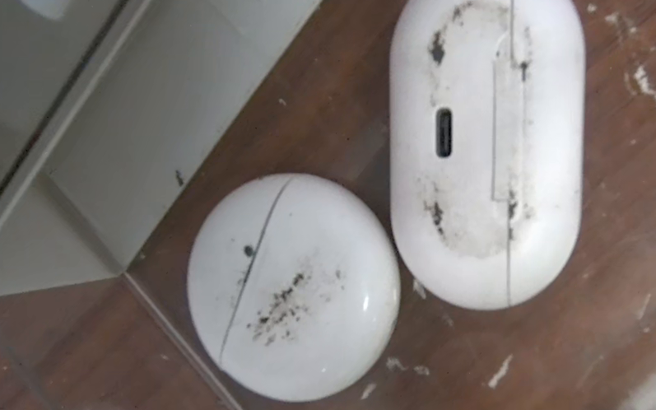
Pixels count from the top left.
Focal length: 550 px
distance from the surface at x=205, y=105 to the surface at x=262, y=265 - 0.053 m
the surface at x=99, y=265 depth from viewpoint - 0.170 m
the surface at x=205, y=105 distance from lens - 0.157 m
the surface at x=563, y=167-the surface at x=231, y=291 closer to camera - the surface at x=563, y=167
